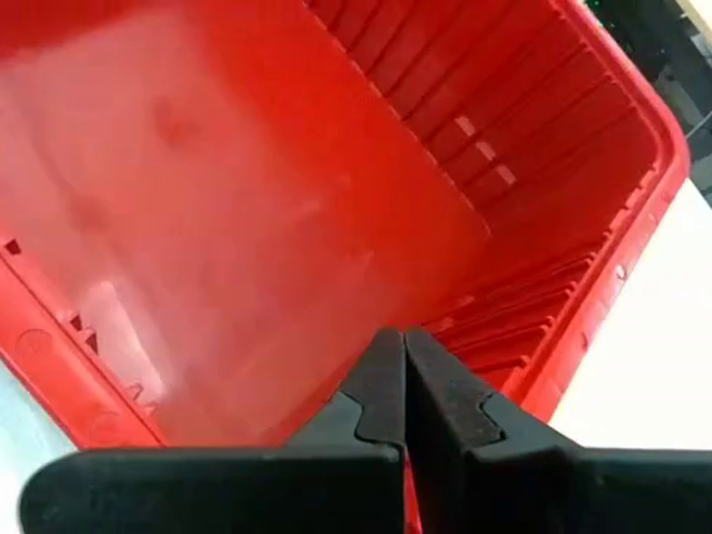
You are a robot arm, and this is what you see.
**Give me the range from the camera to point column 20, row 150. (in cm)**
34.7 centimetres

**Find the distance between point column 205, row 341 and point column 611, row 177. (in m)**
0.351 metres

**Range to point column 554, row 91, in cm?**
41.5 centimetres

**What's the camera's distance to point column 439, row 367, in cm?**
8.5 centimetres

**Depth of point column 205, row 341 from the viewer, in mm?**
363 millimetres

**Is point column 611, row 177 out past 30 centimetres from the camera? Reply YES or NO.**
YES

